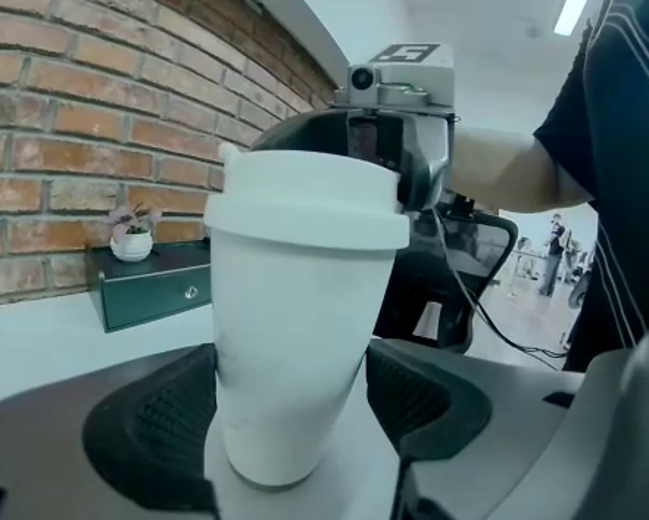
Q: How distant is pixel (118, 214) from pixel (352, 286) (cm)?
A: 33 cm
Q: How distant is pixel (411, 162) from pixel (165, 86) (cm)?
A: 45 cm
Q: How distant is pixel (417, 64) from pixel (293, 114) (cm)?
A: 60 cm
Q: Depth estimate for pixel (165, 86), please. [cm]
A: 26 cm
Q: Compared with pixel (118, 214), is pixel (352, 286) closer to the camera?
A: yes
Q: Tell me the distance between the camera and pixel (437, 396). [cm]
A: 6 cm
Q: In this image, is pixel (411, 162) over 5.5 cm away from the camera?
A: yes
Q: What's farther from the viewpoint: pixel (417, 64) or pixel (293, 114)?
A: pixel (293, 114)
